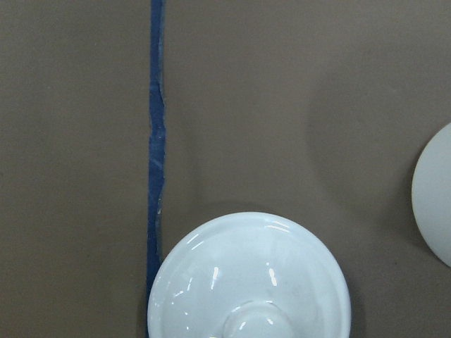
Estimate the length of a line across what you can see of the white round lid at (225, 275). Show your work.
Real size ≈ 9.6 cm
Endpoints: (157, 275), (342, 275)
Size in pixels = 342 - 157 = 185 px
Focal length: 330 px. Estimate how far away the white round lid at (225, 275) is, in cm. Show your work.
Distance = focal length * real size / size in pixels = 330 * 9.6 / 185 = 17.1 cm
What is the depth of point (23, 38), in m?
0.188
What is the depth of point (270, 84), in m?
0.193
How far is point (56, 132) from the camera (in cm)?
18.7
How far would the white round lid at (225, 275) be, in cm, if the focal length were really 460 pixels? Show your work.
Distance = focal length * real size / size in pixels = 460 * 9.6 / 185 = 23.9 cm
